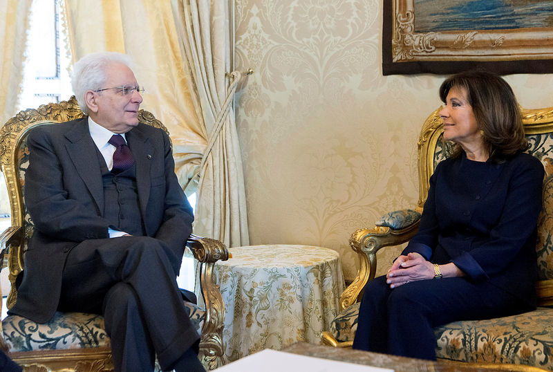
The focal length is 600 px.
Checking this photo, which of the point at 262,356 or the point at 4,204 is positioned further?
the point at 4,204

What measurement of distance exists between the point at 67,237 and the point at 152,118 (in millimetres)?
845

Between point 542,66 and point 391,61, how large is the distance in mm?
800

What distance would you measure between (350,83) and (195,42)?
1083mm

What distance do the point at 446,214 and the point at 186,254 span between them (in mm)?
2087

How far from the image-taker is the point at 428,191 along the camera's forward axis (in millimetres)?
2793

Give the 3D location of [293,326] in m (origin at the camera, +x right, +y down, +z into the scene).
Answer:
(0.08, 0.69, 2.94)

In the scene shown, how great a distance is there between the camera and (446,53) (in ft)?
10.3

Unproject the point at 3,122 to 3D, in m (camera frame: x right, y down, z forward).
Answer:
(-1.86, -0.43, 4.05)

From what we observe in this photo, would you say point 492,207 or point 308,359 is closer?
point 308,359

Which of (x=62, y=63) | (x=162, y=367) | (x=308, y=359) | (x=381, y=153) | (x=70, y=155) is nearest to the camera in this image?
(x=308, y=359)

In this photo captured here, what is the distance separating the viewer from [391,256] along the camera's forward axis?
343 centimetres

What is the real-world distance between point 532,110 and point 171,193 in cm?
164

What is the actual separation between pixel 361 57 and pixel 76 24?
6.66 feet

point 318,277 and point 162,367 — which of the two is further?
point 318,277

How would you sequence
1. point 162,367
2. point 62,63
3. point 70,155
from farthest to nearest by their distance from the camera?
point 62,63, point 70,155, point 162,367

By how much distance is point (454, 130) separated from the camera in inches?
96.9

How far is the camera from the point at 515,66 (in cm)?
295

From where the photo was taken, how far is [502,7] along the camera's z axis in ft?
9.73

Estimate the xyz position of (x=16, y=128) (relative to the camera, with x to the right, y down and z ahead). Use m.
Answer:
(-1.18, -0.26, 2.71)

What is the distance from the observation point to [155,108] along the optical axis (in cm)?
409

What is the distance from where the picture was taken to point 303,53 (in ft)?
12.1

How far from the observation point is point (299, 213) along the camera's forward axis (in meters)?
3.78
